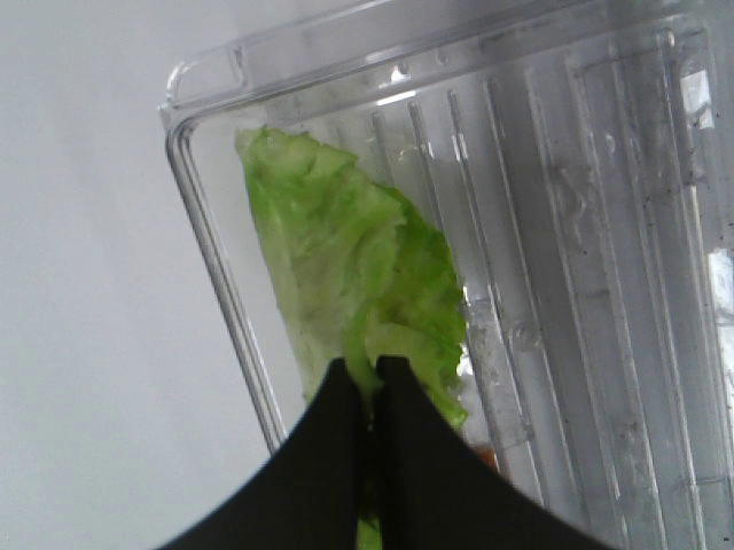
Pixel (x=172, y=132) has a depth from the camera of 7.0in.
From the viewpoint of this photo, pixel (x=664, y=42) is 5.8in away.
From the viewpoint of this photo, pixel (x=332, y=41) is 6.4in away.
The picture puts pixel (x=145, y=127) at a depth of 7.1in.
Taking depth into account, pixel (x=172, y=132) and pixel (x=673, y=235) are 6.0in apart.
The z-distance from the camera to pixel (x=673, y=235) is 6.3in.
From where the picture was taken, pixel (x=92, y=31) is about 6.9in away.
